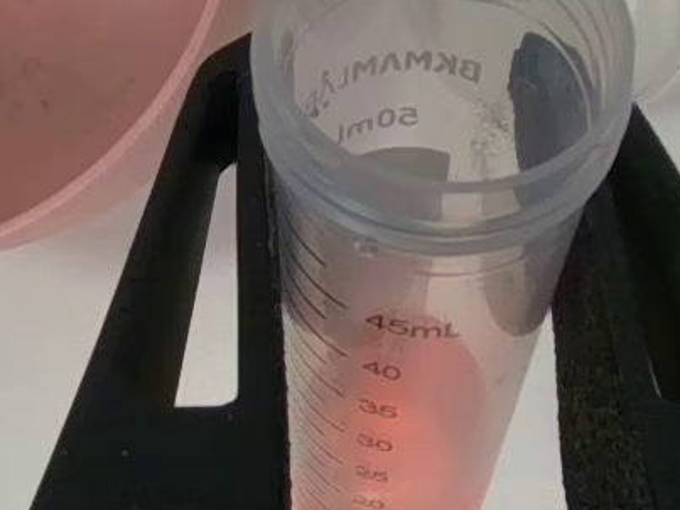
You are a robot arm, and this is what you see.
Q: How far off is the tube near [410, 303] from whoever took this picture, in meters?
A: 0.102 meters.
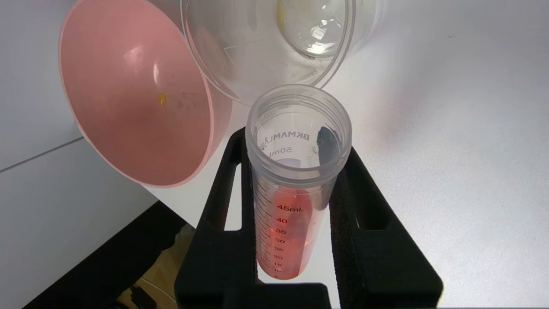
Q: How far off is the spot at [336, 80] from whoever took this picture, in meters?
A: 0.232 meters.
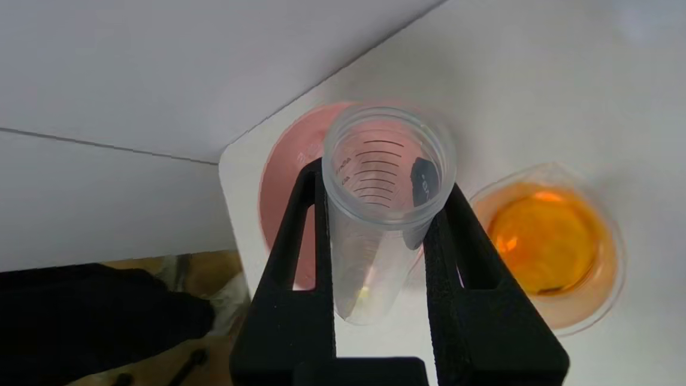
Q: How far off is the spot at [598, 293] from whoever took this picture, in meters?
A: 0.269 meters.
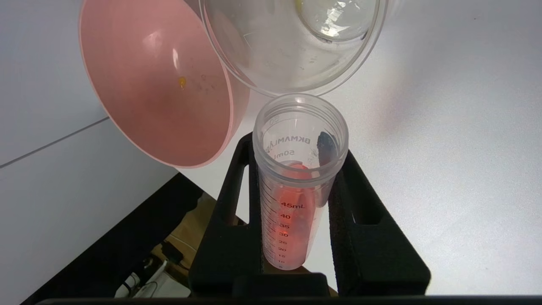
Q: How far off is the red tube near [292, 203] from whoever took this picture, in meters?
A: 0.103 meters.
